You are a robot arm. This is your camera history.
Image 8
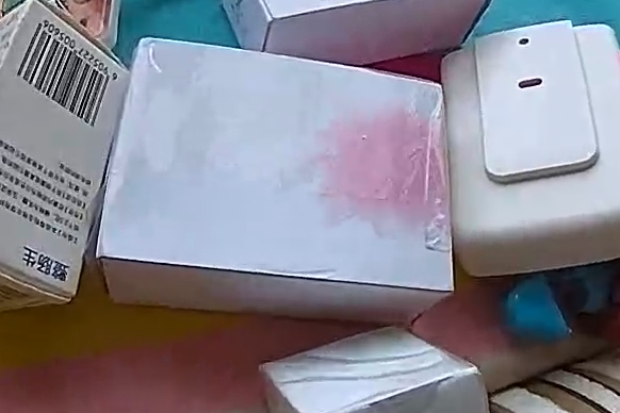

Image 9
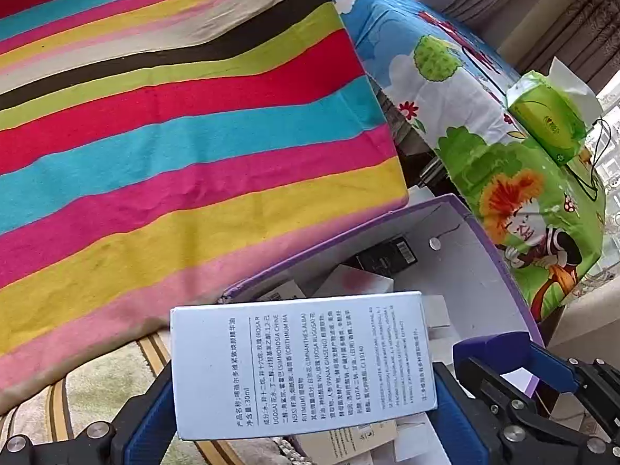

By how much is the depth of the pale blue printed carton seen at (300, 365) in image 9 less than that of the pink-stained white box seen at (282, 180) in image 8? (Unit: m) 0.066 meters
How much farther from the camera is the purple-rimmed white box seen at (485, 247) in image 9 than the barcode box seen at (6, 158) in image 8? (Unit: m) 0.221 meters
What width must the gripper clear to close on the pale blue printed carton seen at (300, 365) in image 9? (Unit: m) approximately 0.041 meters
